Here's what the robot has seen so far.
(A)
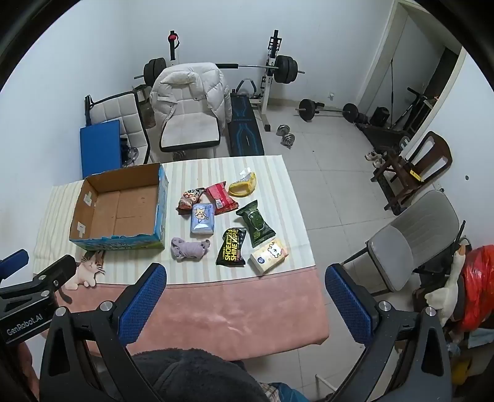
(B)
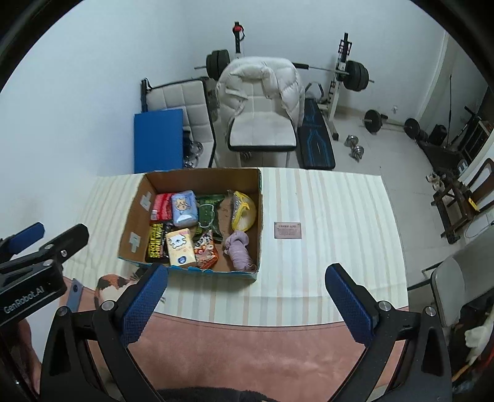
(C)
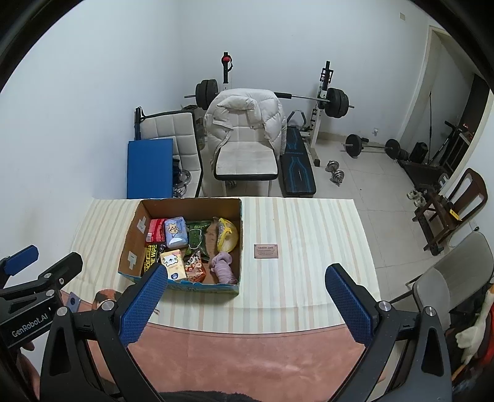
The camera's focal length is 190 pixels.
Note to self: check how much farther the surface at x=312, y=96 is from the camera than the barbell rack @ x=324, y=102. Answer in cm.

24.8 centimetres

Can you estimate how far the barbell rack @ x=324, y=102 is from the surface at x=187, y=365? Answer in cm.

213.0 centimetres

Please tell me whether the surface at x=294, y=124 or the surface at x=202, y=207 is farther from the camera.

the surface at x=294, y=124

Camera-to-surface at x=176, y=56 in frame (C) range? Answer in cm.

132.5 centimetres

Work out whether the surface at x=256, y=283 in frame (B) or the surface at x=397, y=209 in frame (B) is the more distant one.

the surface at x=397, y=209 in frame (B)

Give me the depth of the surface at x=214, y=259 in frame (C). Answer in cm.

51.0 centimetres

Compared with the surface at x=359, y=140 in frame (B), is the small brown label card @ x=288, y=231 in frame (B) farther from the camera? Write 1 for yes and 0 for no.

0

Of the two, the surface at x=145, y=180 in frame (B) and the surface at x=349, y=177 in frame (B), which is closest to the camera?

the surface at x=145, y=180 in frame (B)

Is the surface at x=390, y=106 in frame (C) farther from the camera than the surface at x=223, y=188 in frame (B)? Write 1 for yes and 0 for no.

1

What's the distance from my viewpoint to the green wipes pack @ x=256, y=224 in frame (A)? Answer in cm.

57.2 centimetres

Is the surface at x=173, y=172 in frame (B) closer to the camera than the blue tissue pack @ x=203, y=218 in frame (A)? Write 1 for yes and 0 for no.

1

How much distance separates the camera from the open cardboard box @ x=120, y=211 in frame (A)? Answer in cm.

57.9 centimetres

